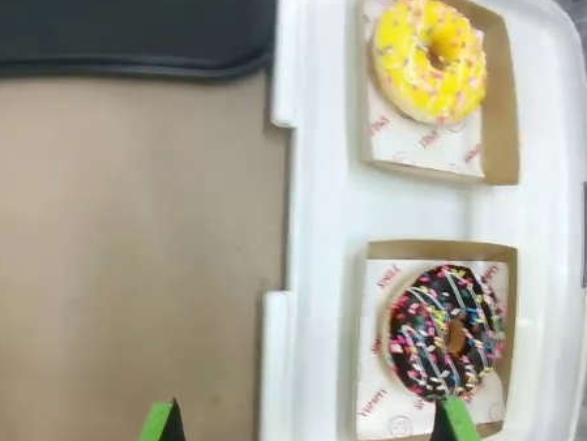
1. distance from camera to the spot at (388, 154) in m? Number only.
0.311
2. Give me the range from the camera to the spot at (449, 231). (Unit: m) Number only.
0.331
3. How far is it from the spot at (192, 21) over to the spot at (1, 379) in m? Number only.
0.252
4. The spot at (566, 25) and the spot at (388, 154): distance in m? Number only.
0.263
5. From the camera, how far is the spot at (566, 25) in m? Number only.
0.381
